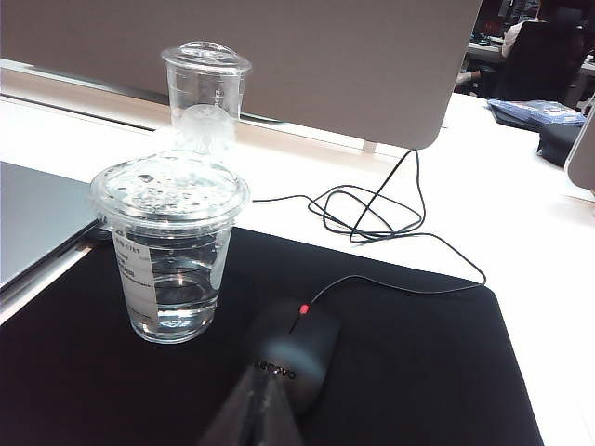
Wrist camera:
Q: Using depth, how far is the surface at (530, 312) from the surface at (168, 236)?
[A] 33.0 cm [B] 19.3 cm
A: [A] 33.0 cm
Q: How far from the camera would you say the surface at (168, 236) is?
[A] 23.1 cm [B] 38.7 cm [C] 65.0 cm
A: [A] 23.1 cm
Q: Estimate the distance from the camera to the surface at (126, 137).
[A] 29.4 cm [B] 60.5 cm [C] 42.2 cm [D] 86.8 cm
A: [B] 60.5 cm
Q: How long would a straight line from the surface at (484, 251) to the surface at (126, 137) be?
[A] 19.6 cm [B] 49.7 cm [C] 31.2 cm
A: [B] 49.7 cm
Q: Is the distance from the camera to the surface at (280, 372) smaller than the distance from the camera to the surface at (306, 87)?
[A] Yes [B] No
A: [A] Yes
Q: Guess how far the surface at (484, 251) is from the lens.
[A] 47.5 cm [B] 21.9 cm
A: [A] 47.5 cm
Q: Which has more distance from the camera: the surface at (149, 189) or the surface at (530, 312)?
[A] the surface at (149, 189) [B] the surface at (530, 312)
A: [B] the surface at (530, 312)
